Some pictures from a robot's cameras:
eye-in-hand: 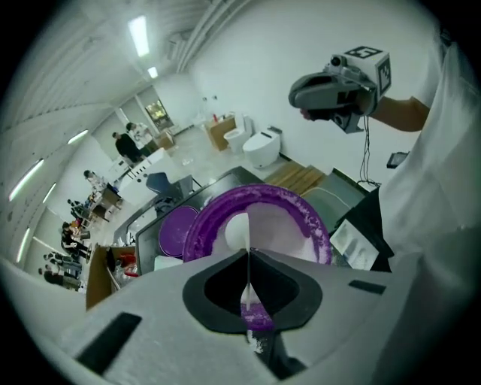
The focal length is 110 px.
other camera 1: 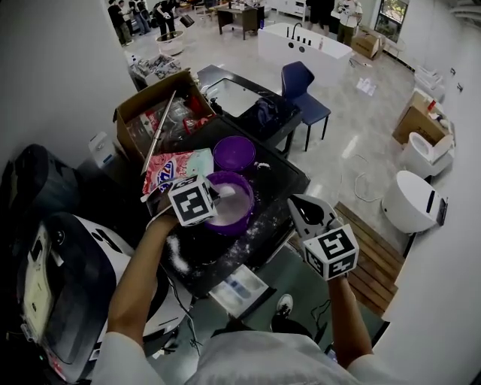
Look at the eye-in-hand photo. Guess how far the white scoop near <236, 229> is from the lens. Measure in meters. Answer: 0.13 metres
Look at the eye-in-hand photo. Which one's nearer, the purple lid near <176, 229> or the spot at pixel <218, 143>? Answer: the purple lid near <176, 229>
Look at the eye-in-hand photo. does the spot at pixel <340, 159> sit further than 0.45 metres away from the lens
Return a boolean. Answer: true
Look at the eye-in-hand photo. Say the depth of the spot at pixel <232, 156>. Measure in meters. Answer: 2.51 metres
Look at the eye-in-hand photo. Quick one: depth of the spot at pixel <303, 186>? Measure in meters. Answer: 1.42 metres
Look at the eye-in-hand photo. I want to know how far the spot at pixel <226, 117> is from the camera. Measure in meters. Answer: 2.42 metres
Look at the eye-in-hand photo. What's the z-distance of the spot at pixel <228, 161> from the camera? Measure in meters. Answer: 2.43 metres
